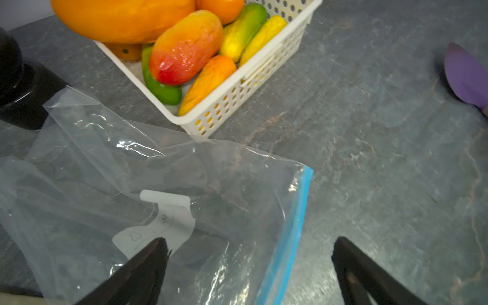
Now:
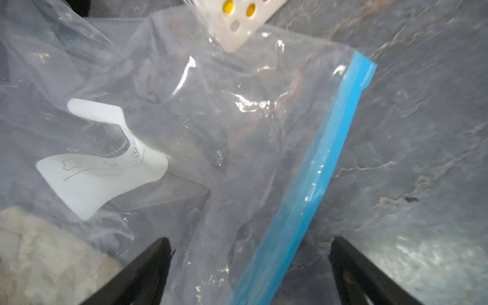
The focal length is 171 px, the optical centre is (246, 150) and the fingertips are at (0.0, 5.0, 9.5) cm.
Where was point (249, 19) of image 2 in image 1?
[211, 129]
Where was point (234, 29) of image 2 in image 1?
[203, 134]
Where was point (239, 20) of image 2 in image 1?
[206, 130]
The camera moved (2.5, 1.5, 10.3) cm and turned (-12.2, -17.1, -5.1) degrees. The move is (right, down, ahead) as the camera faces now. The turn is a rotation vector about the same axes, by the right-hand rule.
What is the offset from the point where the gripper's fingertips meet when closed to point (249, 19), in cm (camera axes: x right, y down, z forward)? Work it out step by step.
Same point in image 1: (211, 129)
Lens distortion: small, but non-square pixels can throw off triangulation
Depth by eye ≈ 13.6 cm
Right of the camera ≈ 0.3 cm
Down from the camera ≈ -9.7 cm
From the fingertips = (right, down, depth) − fingertips = (0.3, -9.7, 13.6) − (0.0, 5.0, 9.5) = (0.3, -14.7, 4.1) cm
Would the fingertips close on that exact spot? no
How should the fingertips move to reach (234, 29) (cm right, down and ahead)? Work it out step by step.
Same point in image 1: (203, 134)
Lens distortion: small, but non-square pixels can throw off triangulation
Depth by eye ≈ 14.5 cm
Right of the camera ≈ -1.0 cm
Down from the camera ≈ -9.6 cm
From the fingertips = (right, down, depth) − fingertips = (-1.0, -9.6, 14.5) − (0.0, 5.0, 9.5) = (-1.0, -14.6, 5.0) cm
Would the fingertips close on that exact spot? no
